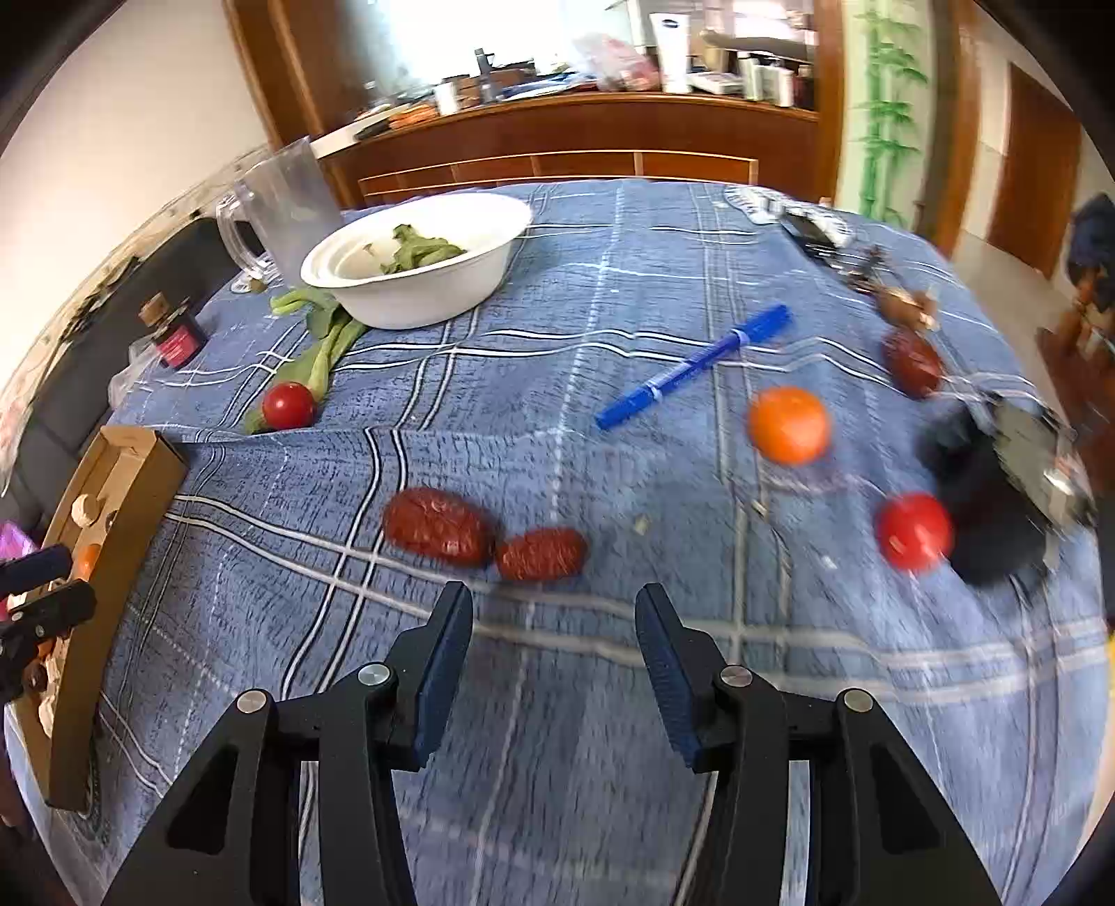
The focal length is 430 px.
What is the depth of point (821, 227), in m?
0.264
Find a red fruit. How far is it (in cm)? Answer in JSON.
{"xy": [288, 404], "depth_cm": 20.3}
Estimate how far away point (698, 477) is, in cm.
15.4
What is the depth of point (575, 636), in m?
0.134
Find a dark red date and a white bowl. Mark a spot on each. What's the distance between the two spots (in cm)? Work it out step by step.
Dark red date: at (540, 555), depth ≈ 14.2 cm
White bowl: at (478, 221), depth ≈ 26.0 cm
Offset across the image ≈ 21.3 cm
Depth offset = 26.0 − 14.2 = 11.8 cm
Distance = √(offset across the image² + depth offset²) = √(21.3² + 11.8²) = 24.4 cm
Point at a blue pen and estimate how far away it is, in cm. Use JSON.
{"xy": [775, 319], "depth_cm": 20.2}
